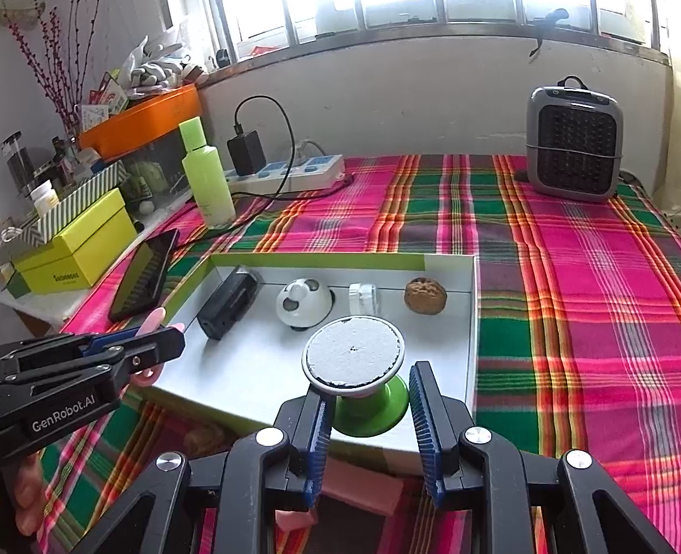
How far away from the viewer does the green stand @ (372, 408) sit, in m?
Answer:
0.107
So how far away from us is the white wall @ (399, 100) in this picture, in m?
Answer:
0.538
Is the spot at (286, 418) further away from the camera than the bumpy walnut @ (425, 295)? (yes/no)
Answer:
No.
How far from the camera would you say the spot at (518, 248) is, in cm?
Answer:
27.2
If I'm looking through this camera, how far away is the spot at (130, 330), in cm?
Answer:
18.0
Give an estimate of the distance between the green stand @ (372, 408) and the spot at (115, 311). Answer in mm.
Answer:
349
